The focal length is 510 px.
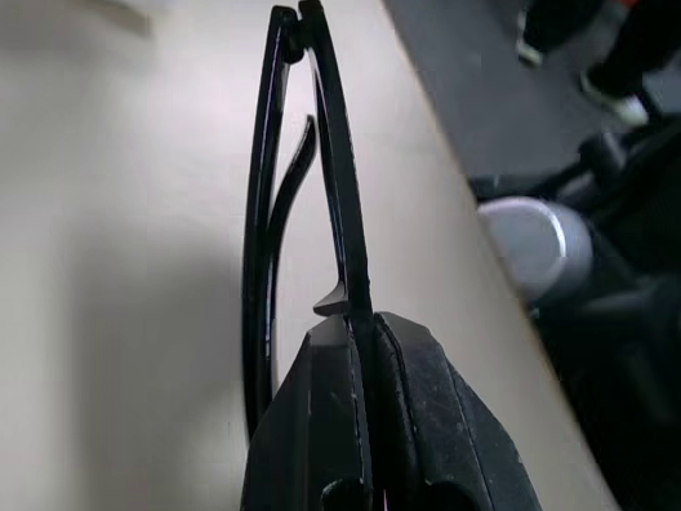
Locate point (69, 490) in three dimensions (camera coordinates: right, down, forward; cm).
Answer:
(-6.4, 5.6, 11.2)

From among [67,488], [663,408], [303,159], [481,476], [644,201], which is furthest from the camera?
[644,201]

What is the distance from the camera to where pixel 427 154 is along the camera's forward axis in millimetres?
214

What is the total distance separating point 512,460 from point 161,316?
10.4 centimetres

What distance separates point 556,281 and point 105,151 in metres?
0.301

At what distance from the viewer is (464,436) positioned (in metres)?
0.065

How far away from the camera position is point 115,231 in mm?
146

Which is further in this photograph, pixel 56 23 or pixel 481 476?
pixel 56 23

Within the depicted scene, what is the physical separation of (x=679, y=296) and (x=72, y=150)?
0.330 m

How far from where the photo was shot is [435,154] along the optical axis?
21.6 centimetres

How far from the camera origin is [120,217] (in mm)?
148

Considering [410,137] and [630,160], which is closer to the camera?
[410,137]

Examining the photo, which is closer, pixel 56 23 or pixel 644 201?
pixel 56 23

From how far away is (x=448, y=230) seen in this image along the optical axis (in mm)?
198

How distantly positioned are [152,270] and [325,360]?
8.7 centimetres

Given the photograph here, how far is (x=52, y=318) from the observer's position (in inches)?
5.06

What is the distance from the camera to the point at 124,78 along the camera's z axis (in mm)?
174

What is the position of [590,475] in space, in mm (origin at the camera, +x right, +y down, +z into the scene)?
(83, 74, 169)

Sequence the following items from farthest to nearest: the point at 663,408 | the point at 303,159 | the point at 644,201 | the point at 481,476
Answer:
the point at 644,201 > the point at 663,408 > the point at 303,159 > the point at 481,476

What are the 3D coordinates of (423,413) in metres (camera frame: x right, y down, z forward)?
(0.011, 0.021, 0.066)

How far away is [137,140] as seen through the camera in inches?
6.44

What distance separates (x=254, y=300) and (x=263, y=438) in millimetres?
71

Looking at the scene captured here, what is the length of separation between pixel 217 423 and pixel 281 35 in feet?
0.332
